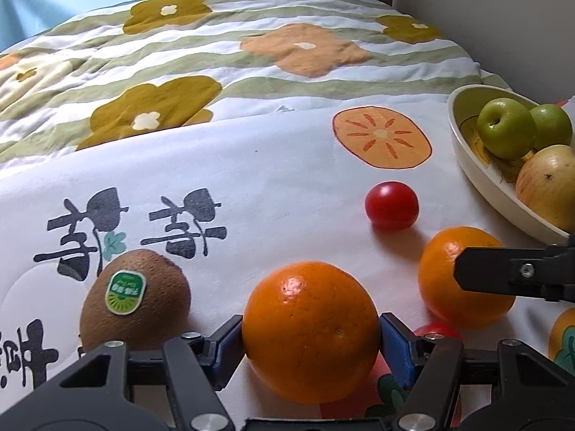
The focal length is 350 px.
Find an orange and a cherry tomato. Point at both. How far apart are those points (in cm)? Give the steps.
Orange: at (310, 329), depth ≈ 11.9 cm
Cherry tomato: at (391, 203), depth ≈ 20.9 cm
Gap in the image plane ≈ 7.2 cm
Depth gap = 20.9 − 11.9 = 9.0 cm
Straight-line distance = √(gap in the image plane² + depth gap²) = √(7.2² + 9.0²) = 11.5 cm
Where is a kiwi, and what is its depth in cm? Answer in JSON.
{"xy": [150, 320], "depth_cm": 14.0}
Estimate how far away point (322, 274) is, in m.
0.13
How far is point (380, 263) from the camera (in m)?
0.21
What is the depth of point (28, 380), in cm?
13.4
